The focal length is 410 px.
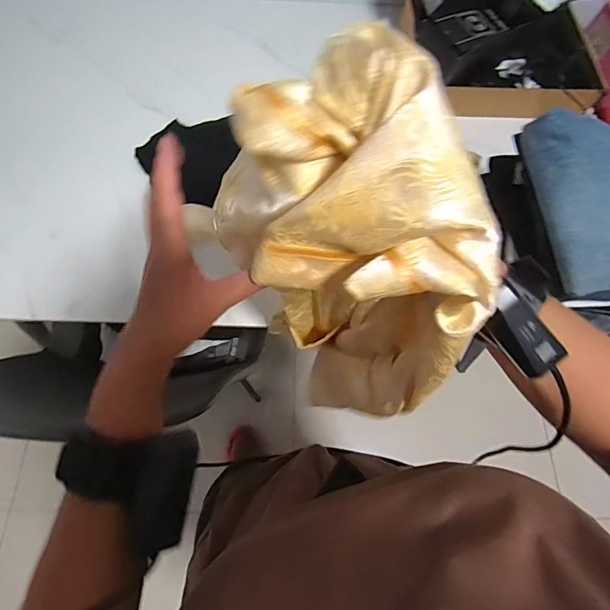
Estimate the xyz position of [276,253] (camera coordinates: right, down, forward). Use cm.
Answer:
(-1.9, -3.7, 26.9)

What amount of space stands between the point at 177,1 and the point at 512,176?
84.1 cm

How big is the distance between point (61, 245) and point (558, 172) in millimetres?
762

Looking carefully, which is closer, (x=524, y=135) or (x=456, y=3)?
(x=524, y=135)

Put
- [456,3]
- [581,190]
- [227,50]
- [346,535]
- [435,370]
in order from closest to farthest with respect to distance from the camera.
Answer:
[346,535] → [435,370] → [581,190] → [456,3] → [227,50]

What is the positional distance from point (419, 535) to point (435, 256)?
6.39 inches

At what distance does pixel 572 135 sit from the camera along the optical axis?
479 mm

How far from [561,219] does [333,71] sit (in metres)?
0.387

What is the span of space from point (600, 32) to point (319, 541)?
107.3 cm

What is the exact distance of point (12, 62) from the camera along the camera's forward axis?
0.770 meters

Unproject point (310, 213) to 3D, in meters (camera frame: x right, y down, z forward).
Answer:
(0.003, -0.055, 0.234)

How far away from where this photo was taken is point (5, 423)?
852 mm

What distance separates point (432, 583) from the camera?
0.230m

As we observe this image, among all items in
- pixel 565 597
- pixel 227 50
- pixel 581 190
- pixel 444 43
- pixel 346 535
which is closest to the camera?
pixel 565 597

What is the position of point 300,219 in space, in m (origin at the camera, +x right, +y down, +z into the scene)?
(-0.003, -0.053, 0.240)

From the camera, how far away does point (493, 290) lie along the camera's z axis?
266mm

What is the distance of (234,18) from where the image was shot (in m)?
0.837

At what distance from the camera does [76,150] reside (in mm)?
741

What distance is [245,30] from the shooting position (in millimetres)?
830

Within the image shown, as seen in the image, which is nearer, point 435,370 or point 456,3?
point 435,370

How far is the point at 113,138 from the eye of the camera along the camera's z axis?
2.467 ft

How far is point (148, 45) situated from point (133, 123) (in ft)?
0.686

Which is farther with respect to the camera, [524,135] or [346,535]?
[524,135]
